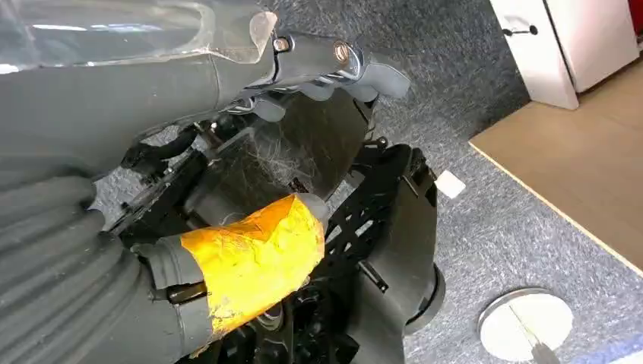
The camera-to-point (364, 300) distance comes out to twelve inches.
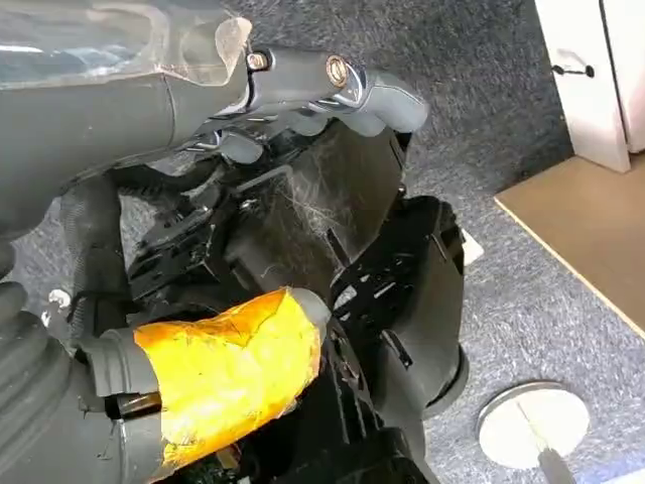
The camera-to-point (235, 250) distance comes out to ten inches.
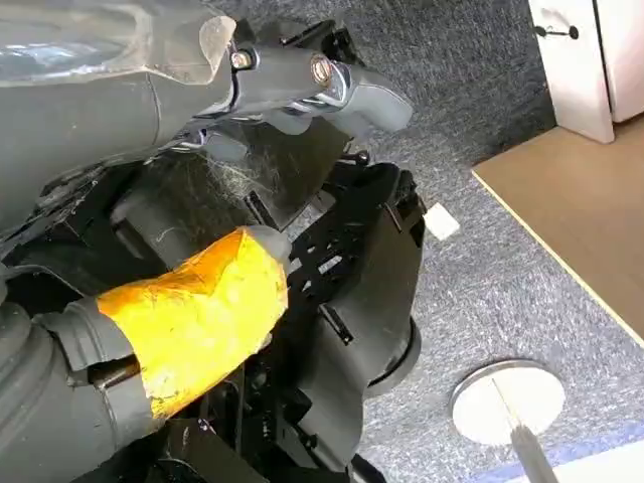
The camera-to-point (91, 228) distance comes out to seven inches.
